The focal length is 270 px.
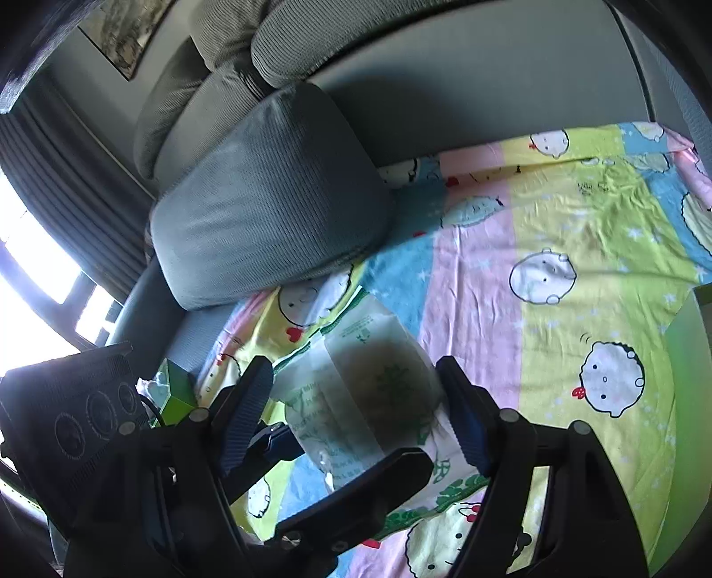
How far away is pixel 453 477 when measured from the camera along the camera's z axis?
3.51 inches

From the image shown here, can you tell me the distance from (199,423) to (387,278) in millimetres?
353

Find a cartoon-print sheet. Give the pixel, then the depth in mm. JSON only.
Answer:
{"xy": [579, 249], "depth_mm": 233}

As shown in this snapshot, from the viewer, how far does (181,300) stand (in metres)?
0.655

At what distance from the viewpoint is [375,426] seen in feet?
0.311

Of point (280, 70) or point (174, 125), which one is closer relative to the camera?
point (280, 70)

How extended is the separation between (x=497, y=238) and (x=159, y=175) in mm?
1035

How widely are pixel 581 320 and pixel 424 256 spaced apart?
234mm

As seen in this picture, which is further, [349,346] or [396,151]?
[396,151]

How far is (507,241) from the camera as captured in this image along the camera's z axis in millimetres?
310

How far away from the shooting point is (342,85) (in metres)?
0.418

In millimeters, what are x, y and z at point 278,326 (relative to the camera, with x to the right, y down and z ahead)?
(-139, 65, 469)

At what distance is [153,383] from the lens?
1.509 ft

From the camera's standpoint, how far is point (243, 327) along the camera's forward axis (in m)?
0.503

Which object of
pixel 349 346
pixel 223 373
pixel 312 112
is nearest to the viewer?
pixel 349 346

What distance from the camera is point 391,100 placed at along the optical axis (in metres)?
0.411

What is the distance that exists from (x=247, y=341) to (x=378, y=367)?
44.6 cm

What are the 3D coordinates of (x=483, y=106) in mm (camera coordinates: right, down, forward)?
(217, -315, 355)
